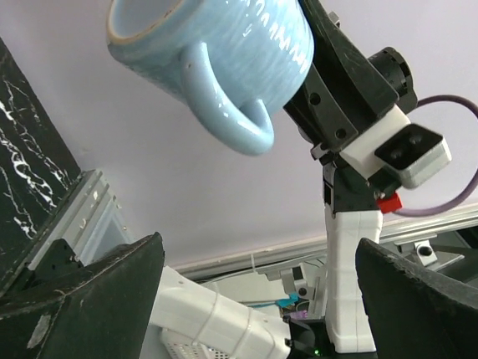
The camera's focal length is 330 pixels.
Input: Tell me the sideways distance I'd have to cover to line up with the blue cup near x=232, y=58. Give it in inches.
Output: Left by 0.5 in.
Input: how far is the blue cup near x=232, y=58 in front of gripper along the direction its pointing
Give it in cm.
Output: 7.6 cm.
